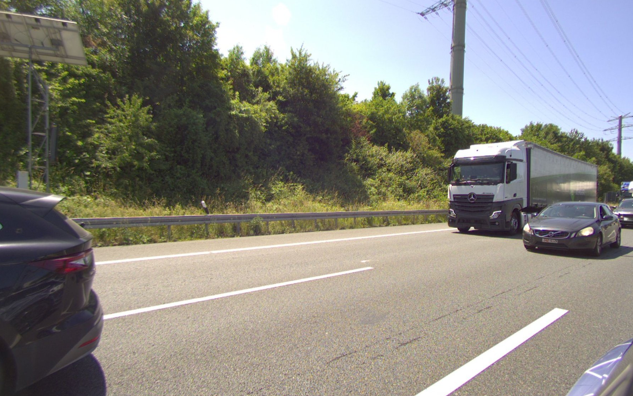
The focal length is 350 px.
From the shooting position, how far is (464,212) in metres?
15.3

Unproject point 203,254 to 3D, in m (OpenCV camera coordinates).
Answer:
(-2.78, 1.34, 8.68)

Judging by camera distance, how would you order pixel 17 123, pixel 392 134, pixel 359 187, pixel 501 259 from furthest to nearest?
pixel 392 134, pixel 359 187, pixel 17 123, pixel 501 259

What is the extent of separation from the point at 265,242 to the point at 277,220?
3.54 m

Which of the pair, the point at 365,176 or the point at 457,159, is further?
the point at 365,176

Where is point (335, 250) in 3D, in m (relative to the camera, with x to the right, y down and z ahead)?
(0.52, 1.40, 9.92)

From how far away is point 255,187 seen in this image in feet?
64.0

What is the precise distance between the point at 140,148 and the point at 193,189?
330 cm

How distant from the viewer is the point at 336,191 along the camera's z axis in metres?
23.3

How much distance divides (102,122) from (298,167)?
11.0 metres

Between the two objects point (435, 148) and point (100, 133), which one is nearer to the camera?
point (100, 133)

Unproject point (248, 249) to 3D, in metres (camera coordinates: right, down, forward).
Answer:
(-1.89, 1.37, 9.77)

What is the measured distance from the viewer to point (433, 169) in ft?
104

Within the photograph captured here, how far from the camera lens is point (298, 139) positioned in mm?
23452

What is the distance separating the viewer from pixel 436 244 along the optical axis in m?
11.4

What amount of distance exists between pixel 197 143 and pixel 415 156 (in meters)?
20.3

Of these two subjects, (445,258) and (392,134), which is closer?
(445,258)

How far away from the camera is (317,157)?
28.1 m

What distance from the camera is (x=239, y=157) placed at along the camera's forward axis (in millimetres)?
20005

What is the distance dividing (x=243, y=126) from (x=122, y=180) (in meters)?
7.73

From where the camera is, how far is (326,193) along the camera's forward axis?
865 inches

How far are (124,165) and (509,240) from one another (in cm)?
1523

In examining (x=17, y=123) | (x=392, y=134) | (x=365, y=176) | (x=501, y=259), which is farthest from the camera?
(x=392, y=134)
